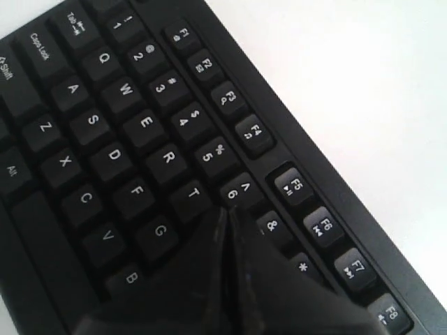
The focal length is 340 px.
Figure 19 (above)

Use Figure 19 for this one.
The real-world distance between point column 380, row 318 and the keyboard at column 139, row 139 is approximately 0.117m.
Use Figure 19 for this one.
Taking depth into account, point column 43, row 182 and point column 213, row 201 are 0.073m apart.
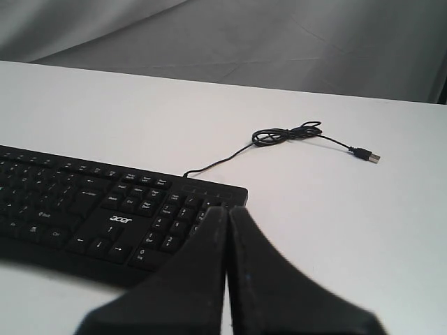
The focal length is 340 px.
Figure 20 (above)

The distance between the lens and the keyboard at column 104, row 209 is 0.360m.
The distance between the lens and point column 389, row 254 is 0.343m.
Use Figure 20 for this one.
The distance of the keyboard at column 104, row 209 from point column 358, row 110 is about 0.455m.
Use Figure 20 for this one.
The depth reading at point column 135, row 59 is 1.186m.
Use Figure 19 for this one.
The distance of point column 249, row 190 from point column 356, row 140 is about 0.066m.
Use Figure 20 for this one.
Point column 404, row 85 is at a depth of 1.042m.
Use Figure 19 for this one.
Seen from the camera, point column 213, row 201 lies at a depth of 0.144m.
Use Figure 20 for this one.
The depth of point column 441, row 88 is 1.024m.
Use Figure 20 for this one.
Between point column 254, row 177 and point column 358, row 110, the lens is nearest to point column 254, row 177.
